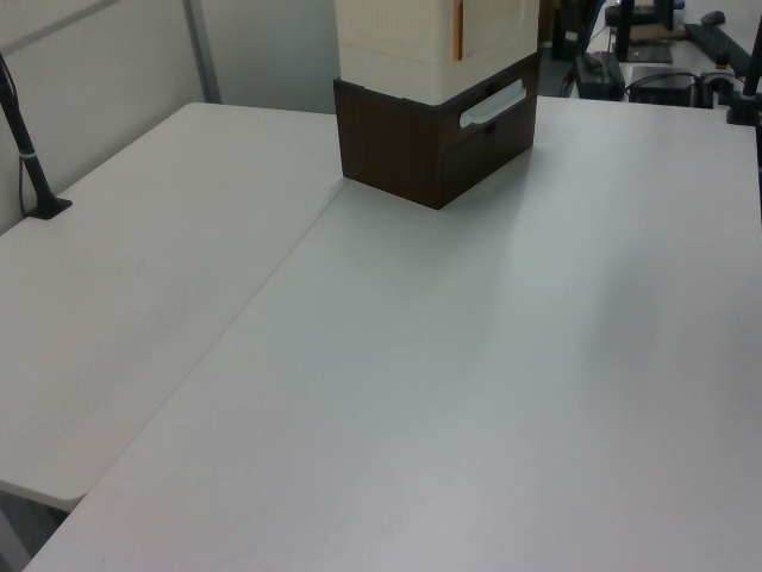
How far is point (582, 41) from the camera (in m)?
1.061
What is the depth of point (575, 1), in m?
0.976
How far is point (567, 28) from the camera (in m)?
1.025
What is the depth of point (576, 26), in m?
1.011
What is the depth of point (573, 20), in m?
1.004
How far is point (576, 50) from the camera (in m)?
1.058
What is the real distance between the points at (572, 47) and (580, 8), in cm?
7.5
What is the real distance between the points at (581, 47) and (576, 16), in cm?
8.0
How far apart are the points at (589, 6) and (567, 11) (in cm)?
4.3
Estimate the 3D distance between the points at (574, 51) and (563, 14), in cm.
6.8
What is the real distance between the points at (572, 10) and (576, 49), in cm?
8.1
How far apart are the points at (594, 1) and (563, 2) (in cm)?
7.2
